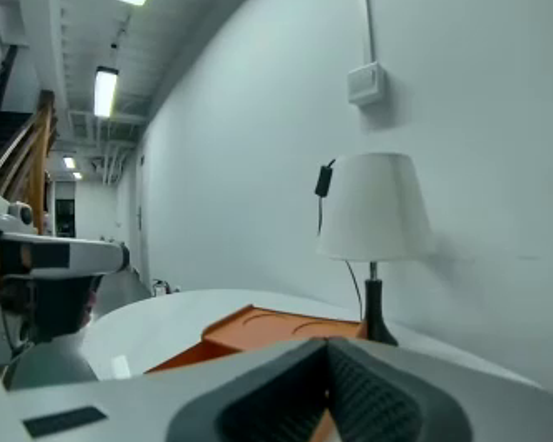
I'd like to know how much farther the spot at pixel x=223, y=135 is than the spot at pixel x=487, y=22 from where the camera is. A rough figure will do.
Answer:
0.93 m
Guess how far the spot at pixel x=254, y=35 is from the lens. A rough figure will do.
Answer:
1.02 m
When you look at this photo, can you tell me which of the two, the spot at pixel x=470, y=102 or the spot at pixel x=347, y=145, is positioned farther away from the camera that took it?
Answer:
the spot at pixel x=347, y=145
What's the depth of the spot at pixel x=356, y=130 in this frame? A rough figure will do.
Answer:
0.60 m
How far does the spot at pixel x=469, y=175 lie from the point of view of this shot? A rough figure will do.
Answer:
0.39 m
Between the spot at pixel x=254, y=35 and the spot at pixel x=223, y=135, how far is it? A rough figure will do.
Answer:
0.50 m
